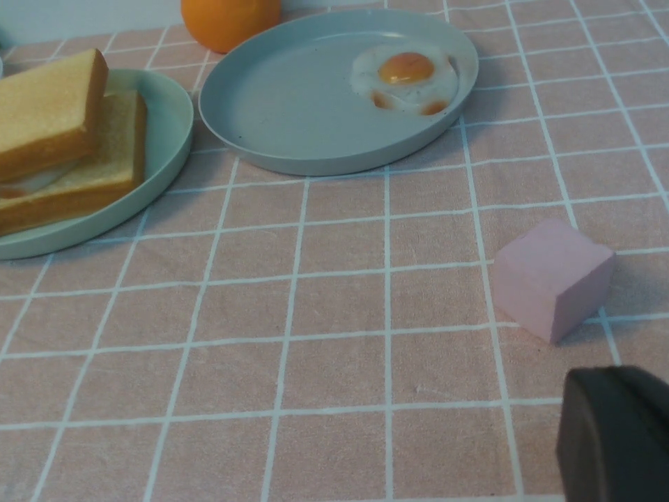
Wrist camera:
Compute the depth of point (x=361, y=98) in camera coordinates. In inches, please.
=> 17 in
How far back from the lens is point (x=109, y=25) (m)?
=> 0.58 m
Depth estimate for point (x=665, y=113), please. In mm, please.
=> 374 mm
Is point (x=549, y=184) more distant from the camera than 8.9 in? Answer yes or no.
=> yes
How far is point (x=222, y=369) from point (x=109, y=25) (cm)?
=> 41 cm
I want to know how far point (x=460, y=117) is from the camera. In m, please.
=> 0.40 m
